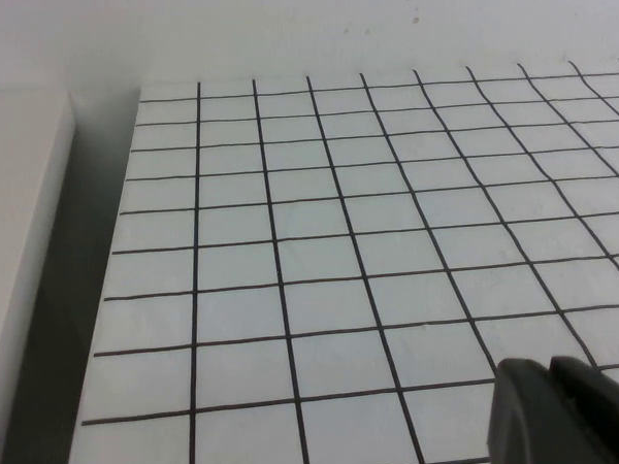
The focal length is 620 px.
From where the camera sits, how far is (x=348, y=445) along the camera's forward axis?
0.294 m

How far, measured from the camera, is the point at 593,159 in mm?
496

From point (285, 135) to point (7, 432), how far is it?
0.302m

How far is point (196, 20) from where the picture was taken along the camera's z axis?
561mm

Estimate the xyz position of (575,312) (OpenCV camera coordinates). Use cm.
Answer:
(15.4, 4.7, 36.6)

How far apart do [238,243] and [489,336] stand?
0.167 metres

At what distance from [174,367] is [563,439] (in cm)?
27.2

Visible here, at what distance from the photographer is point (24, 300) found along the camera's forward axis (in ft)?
1.296

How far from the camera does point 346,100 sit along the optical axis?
573 mm

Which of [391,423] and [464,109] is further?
[464,109]

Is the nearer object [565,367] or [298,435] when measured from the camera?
[565,367]

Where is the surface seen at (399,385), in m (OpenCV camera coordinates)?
(0.047, 0.080, 0.323)

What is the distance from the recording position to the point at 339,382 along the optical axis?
32.3 centimetres

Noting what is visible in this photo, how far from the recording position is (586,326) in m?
0.357

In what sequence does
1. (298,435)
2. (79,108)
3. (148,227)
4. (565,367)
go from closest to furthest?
(565,367)
(298,435)
(148,227)
(79,108)

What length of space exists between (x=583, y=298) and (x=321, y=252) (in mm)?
160

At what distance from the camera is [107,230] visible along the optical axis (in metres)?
0.704

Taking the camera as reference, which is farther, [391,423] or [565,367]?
[391,423]

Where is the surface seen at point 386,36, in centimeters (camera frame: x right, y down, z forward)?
(7.3, -18.5, 59.9)

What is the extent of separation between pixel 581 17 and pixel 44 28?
1.629 ft

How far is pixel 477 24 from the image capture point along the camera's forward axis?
604mm

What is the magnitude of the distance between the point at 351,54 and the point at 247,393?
391mm

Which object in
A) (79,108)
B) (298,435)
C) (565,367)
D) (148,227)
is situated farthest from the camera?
(79,108)
